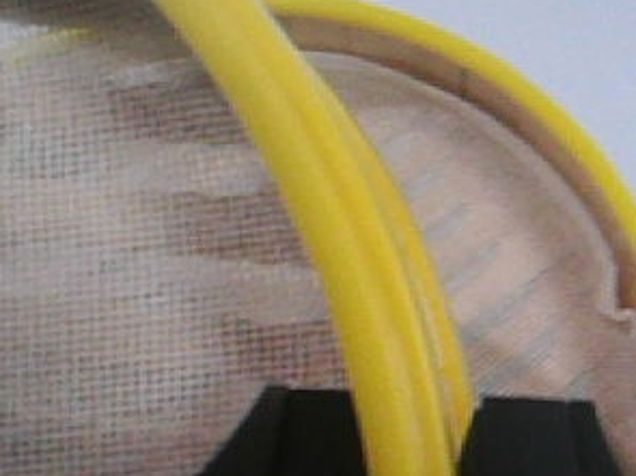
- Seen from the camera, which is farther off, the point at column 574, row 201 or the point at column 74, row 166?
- The point at column 574, row 201
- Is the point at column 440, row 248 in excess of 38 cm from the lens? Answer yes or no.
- No
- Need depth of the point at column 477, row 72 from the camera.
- 25.5 cm
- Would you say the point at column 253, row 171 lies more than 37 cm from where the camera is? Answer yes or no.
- No
